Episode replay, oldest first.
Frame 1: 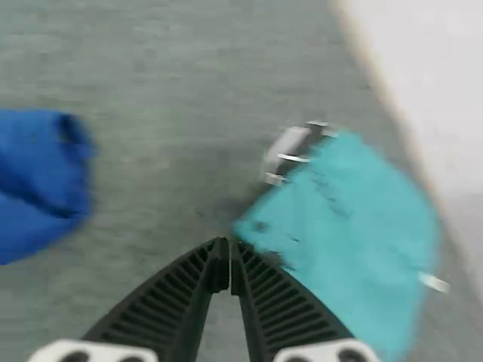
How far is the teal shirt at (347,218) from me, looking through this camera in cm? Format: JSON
{"answer_cm": 28.9}

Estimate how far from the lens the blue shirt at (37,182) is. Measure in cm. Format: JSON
{"answer_cm": 23.6}

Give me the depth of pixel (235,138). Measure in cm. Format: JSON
{"answer_cm": 33.4}

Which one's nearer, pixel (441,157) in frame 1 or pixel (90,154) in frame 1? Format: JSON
{"answer": "pixel (90,154) in frame 1"}

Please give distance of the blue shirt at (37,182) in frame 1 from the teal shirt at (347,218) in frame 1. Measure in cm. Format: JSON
{"answer_cm": 23.8}

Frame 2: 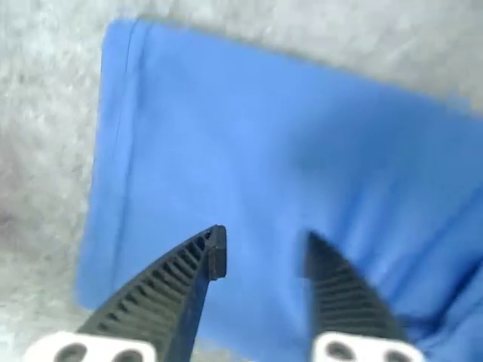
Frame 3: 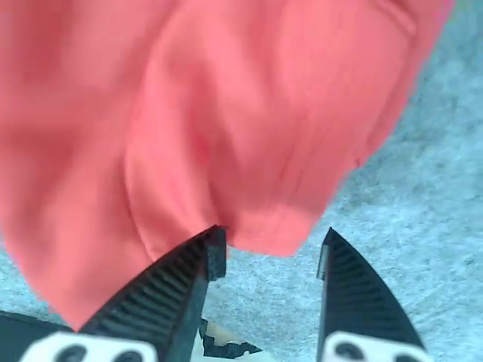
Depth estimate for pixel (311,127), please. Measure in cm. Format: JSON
{"answer_cm": 11.4}

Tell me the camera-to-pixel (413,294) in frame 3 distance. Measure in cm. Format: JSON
{"answer_cm": 17.1}

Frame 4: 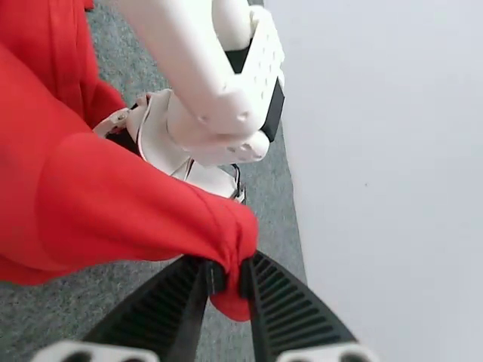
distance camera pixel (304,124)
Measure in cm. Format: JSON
{"answer_cm": 56.4}

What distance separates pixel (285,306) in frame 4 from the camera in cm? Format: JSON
{"answer_cm": 9.4}

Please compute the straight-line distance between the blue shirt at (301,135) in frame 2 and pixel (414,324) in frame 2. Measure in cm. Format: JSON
{"answer_cm": 11.0}

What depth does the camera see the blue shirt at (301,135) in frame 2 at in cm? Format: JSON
{"answer_cm": 16.5}

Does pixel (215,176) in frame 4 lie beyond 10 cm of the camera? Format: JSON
{"answer": true}

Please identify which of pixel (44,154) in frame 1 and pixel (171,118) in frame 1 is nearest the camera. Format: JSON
{"answer": "pixel (44,154) in frame 1"}

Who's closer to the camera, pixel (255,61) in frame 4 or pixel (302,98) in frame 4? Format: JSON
{"answer": "pixel (255,61) in frame 4"}

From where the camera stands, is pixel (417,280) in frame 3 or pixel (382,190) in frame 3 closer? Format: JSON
{"answer": "pixel (382,190) in frame 3"}

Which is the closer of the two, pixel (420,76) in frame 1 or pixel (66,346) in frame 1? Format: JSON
{"answer": "pixel (66,346) in frame 1"}

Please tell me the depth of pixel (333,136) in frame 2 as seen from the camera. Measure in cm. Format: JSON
{"answer_cm": 16.3}

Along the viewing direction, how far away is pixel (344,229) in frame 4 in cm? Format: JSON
{"answer_cm": 57.4}

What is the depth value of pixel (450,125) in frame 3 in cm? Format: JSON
{"answer_cm": 11.5}

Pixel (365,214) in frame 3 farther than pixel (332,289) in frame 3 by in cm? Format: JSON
{"answer_cm": 4.5}

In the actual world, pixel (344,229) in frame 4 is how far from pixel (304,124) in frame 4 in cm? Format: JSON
{"answer_cm": 18.9}

